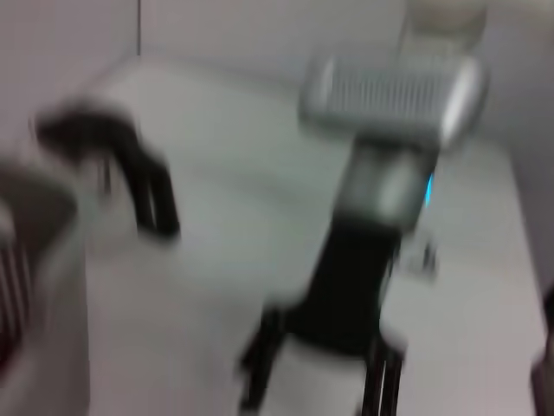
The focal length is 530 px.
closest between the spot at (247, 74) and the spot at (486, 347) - The spot at (486, 347)
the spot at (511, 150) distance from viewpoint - 819 mm
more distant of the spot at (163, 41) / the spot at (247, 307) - The spot at (163, 41)
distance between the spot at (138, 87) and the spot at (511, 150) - 586 mm
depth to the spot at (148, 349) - 447 mm
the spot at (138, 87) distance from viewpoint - 835 mm
